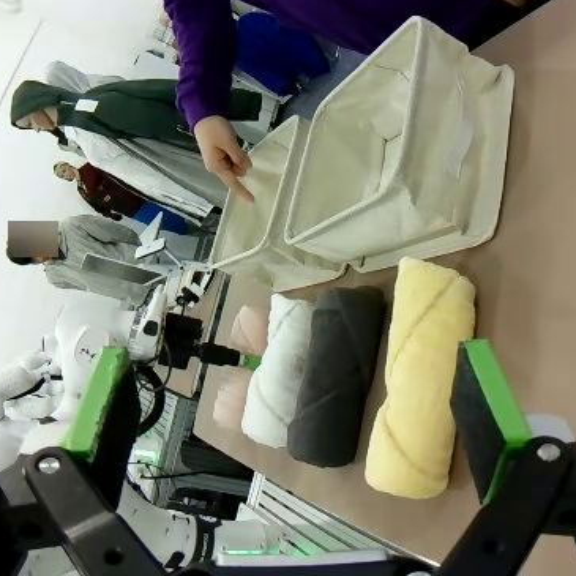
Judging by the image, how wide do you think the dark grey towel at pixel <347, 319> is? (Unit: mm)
81 mm
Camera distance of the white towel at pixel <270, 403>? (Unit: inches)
29.3 in
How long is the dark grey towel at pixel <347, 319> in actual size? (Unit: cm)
20.9 cm
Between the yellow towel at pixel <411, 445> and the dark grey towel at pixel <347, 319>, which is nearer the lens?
the yellow towel
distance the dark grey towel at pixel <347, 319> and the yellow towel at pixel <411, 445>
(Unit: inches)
8.2 in
